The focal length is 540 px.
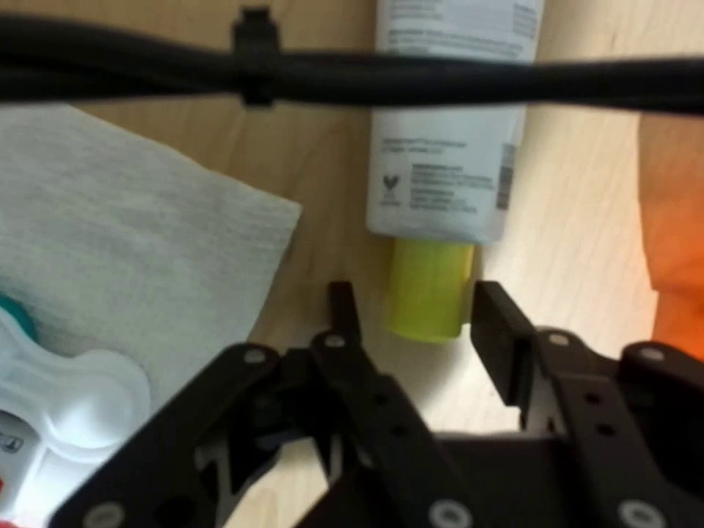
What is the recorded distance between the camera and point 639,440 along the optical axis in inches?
3.55

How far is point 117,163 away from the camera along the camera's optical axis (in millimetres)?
148

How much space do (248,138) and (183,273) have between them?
44 millimetres

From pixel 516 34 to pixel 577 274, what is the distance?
0.083m

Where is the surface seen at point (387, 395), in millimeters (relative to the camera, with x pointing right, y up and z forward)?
(6, -24, 99)

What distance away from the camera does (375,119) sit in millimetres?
150

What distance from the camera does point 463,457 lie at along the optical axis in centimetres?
9.2

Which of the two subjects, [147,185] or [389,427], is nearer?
[389,427]

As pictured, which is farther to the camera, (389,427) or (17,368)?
(17,368)

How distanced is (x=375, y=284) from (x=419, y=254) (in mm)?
26

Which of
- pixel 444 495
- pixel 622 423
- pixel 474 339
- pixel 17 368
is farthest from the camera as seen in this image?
pixel 474 339

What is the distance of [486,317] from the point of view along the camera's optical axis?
0.161 metres

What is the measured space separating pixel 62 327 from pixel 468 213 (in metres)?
0.121

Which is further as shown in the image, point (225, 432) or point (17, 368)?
point (17, 368)

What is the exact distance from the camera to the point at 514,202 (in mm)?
177

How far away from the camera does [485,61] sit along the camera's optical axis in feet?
0.412

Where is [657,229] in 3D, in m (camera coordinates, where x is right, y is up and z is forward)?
(0.103, 0.012, 0.189)

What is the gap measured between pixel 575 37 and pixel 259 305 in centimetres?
12.6

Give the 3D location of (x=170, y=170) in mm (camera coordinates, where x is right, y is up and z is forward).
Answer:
(-52, 27, 151)

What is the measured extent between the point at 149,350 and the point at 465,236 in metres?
0.099

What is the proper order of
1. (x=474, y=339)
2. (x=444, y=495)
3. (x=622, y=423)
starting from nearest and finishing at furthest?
1. (x=444, y=495)
2. (x=622, y=423)
3. (x=474, y=339)

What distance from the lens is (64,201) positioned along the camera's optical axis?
147 mm

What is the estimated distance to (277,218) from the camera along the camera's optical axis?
0.520 ft
